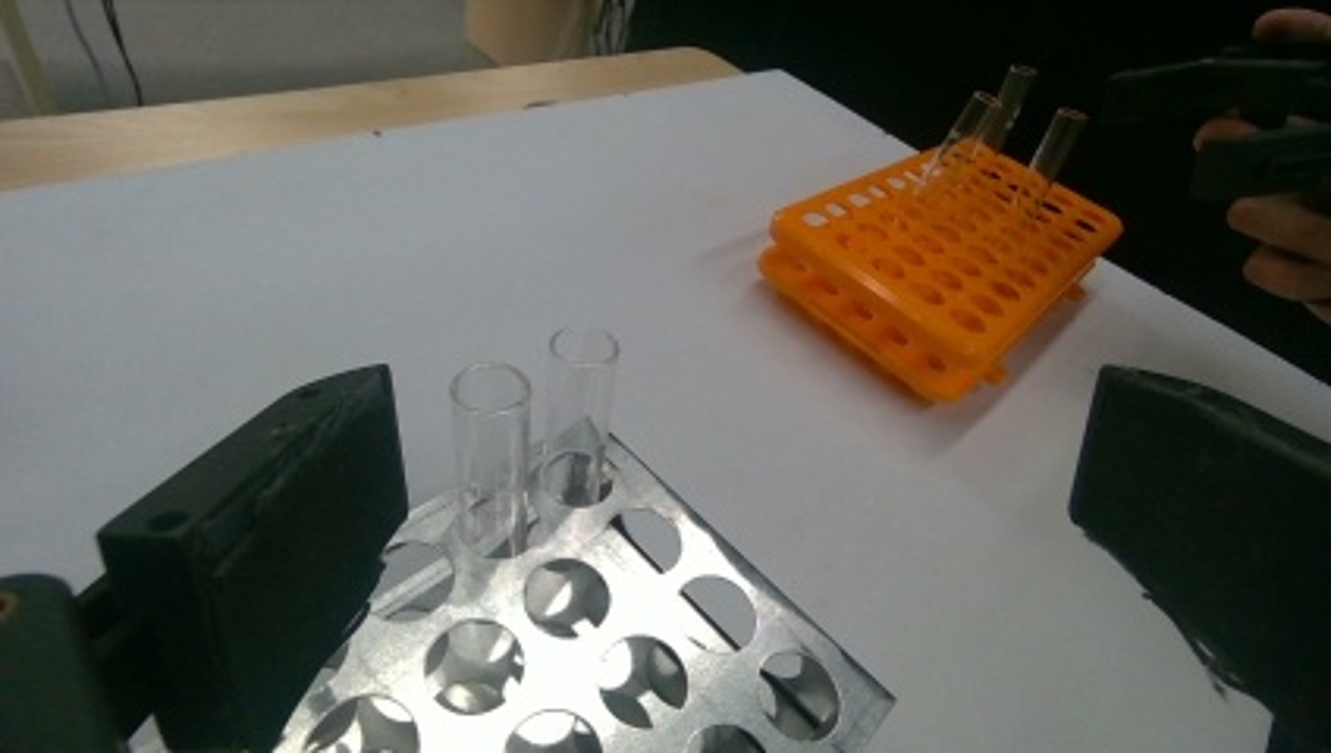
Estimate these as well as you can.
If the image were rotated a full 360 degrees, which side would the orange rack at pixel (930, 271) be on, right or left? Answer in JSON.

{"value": "right"}

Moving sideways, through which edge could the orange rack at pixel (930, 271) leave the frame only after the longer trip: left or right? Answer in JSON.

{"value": "left"}

